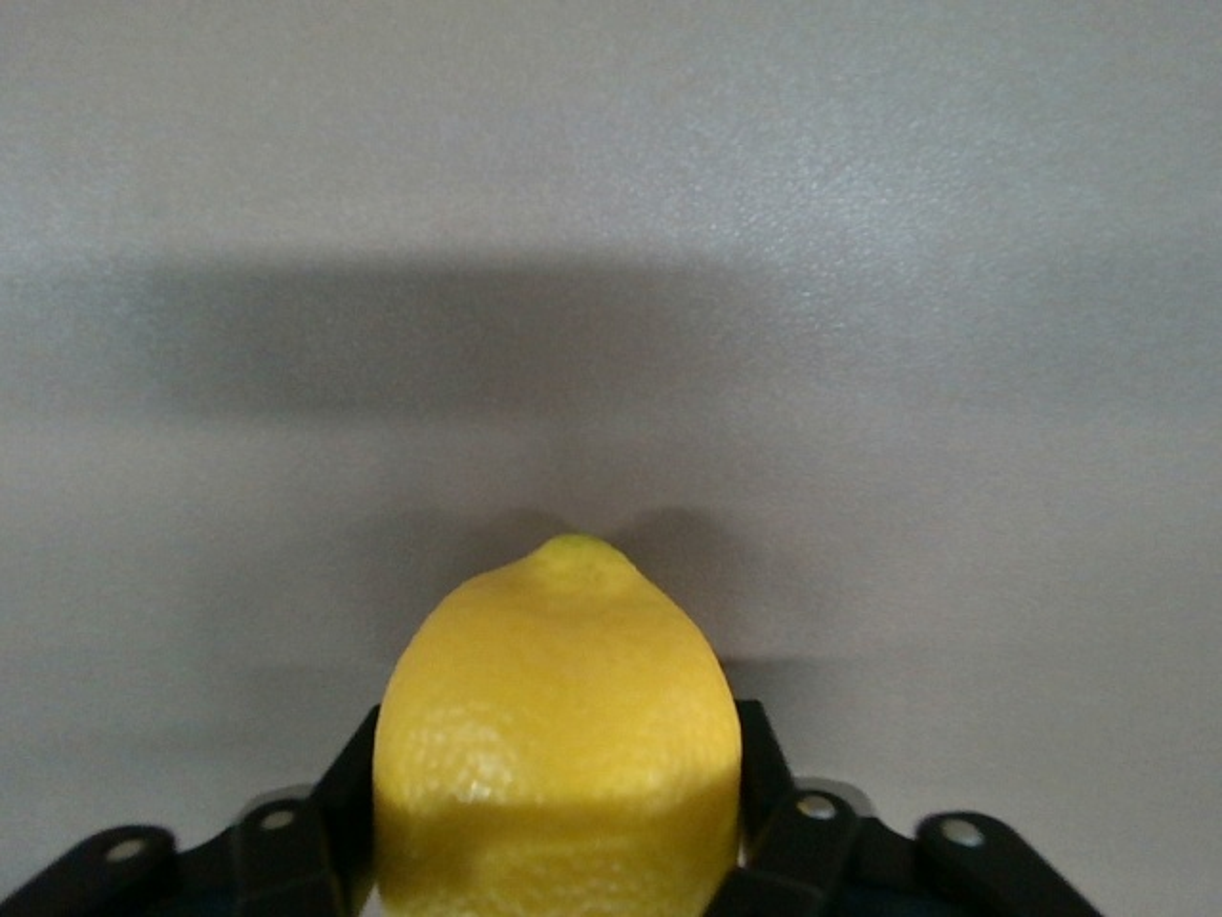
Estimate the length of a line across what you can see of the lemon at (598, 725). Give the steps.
Real span ≈ 6.1 cm
Edge pixels: (379, 725), (737, 725)
Span in pixels = 737 − 379 = 358 px
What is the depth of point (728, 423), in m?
0.15
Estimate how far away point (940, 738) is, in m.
0.17
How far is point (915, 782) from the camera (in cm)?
17.0
